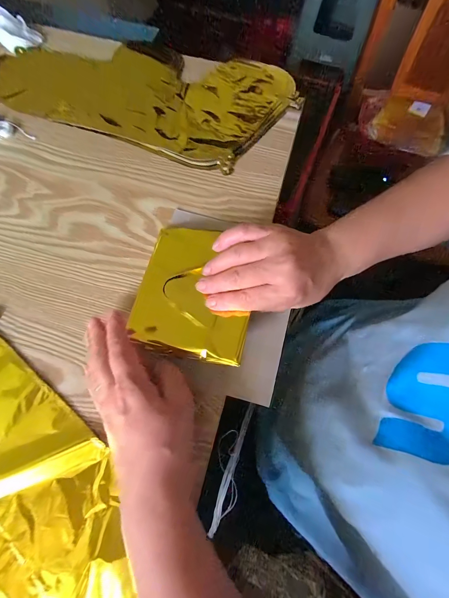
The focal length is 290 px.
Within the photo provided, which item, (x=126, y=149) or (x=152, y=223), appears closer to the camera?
(x=152, y=223)

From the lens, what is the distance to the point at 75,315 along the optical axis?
0.319 meters

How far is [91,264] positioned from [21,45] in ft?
1.301

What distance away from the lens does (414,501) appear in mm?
156

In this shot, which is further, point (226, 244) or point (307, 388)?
point (307, 388)

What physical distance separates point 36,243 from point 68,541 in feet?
0.996

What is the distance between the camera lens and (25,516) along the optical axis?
25.9 centimetres

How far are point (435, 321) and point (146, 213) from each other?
1.048 feet

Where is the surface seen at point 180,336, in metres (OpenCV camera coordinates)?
(-0.042, 0.036, 0.278)

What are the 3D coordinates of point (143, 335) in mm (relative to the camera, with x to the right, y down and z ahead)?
(-82, 37, 294)

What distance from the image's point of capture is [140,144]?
1.297ft

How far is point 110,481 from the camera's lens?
0.258 metres

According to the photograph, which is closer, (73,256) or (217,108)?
(73,256)

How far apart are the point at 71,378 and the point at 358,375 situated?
0.931 feet

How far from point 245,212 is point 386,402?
255mm

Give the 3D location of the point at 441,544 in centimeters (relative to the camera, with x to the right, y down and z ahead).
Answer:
(11.1, 12.5, 14.1)

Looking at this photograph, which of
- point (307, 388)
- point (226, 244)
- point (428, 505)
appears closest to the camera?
point (428, 505)

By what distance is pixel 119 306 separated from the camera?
32.0 cm

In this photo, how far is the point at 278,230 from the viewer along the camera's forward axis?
0.249 meters

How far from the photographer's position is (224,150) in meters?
0.384

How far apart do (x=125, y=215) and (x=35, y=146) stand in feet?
0.571

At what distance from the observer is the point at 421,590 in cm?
15.2

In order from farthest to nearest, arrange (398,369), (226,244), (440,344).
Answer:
(226,244)
(398,369)
(440,344)
